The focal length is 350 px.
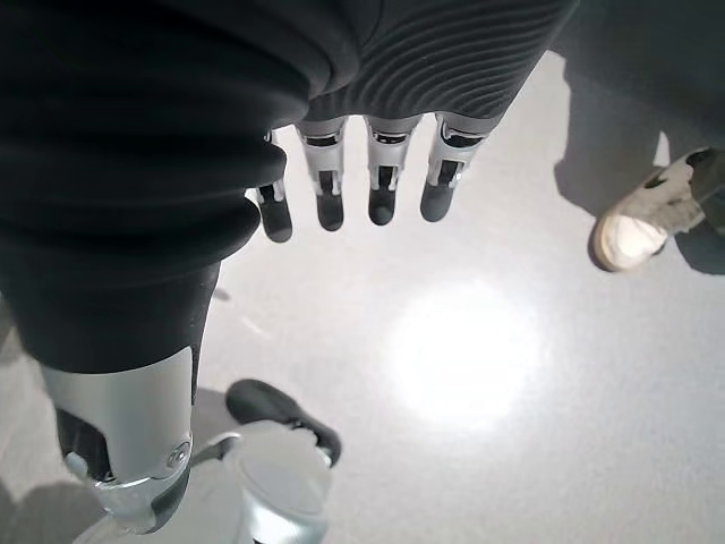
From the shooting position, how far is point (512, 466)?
54.1cm

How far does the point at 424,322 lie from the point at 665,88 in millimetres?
580

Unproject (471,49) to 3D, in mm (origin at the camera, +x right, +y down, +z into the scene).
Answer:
(24, -48, 74)

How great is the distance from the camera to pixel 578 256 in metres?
0.574

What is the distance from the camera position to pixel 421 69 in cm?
8.0

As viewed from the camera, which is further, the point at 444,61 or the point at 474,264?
the point at 474,264

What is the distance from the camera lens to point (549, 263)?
571 mm

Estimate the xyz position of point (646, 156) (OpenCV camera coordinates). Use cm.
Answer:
(48.3, -19.8, 58.7)

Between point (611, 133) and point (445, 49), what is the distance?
2.241 feet

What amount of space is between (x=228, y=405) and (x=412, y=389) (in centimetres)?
28.7

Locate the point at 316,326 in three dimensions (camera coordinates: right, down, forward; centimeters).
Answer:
(-6.6, 8.3, 55.4)

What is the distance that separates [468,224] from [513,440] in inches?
13.57

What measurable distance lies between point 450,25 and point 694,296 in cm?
74.6

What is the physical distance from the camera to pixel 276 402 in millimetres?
539

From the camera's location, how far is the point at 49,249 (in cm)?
5.0

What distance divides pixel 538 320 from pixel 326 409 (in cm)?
36.5

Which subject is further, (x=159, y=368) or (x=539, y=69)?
(x=539, y=69)

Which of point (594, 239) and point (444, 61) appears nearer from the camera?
point (444, 61)

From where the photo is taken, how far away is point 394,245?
568 millimetres

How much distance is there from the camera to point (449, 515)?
1.756ft

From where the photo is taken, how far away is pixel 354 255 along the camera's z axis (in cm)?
56.5
